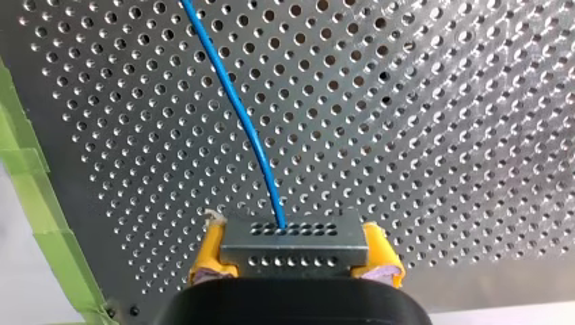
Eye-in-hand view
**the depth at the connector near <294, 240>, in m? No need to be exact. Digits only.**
0.11

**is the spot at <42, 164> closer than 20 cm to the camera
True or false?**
False.

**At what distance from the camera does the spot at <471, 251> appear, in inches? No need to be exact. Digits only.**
15

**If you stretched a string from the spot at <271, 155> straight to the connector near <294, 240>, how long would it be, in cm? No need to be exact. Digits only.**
25

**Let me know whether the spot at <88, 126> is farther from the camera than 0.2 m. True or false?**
True.

